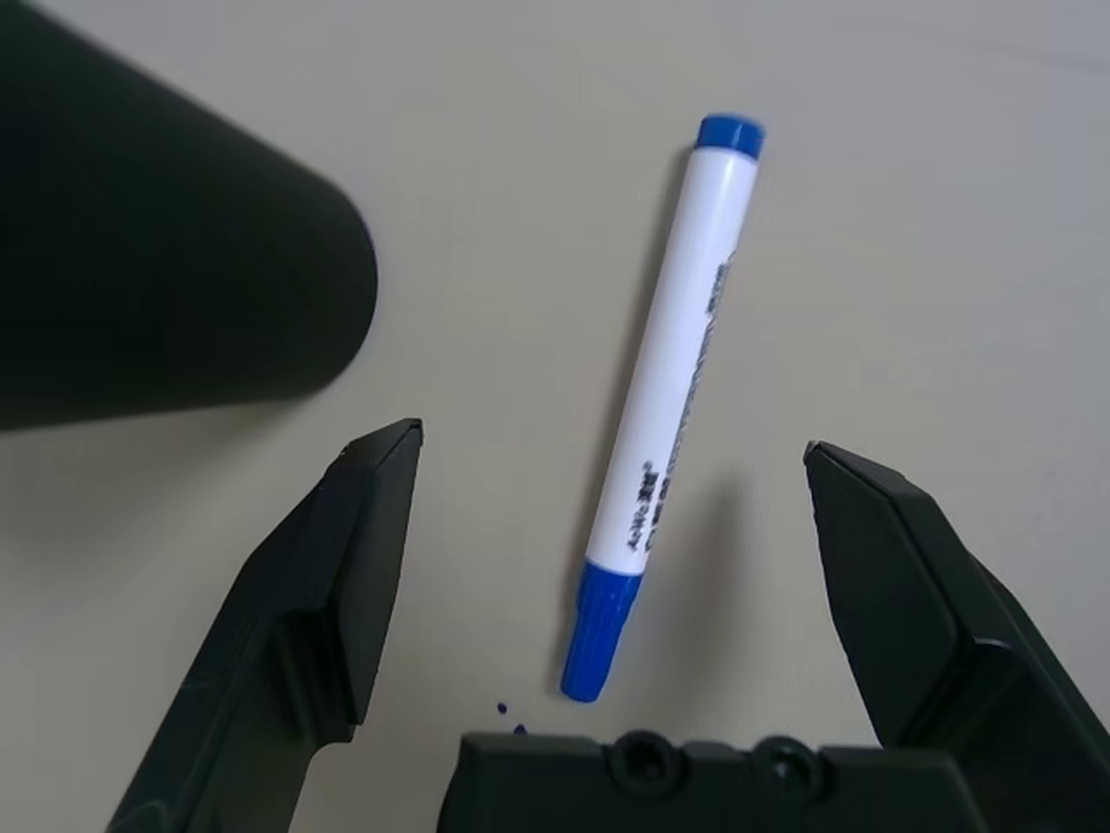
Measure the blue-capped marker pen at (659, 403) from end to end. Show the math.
True size ≈ 13.2 cm
Endpoints: (582, 700), (735, 117)
Size in the image = sqrt((735 - 582)^2 + (700 - 117)^2) = 603 px
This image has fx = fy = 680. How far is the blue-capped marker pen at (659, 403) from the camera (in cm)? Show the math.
Distance from the camera = focal length * true size / size in the image = 680 * 13.2 / 603 = 14.9 cm
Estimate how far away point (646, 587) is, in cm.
15.9
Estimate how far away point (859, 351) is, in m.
0.145
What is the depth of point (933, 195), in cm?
14.0
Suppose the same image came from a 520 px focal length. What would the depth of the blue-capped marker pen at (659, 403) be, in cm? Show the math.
Distance from the camera = focal length * true size / size in the image = 520 * 13.2 / 603 = 11.4 cm
